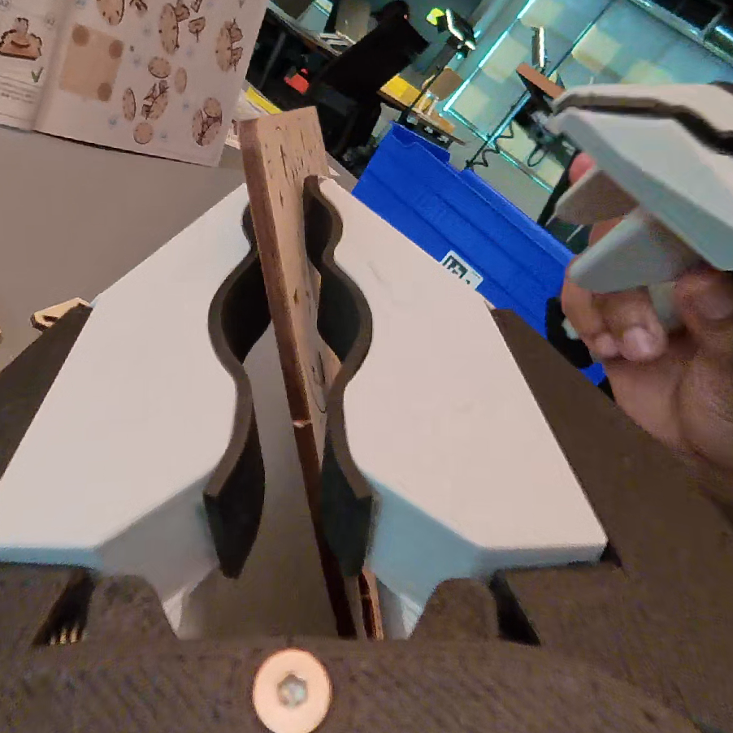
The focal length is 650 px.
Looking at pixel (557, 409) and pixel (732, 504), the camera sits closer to pixel (557, 409).
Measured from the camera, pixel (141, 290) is 9.5 cm away.
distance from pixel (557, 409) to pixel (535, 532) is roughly 1.8 cm
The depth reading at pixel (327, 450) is 7.9 cm.
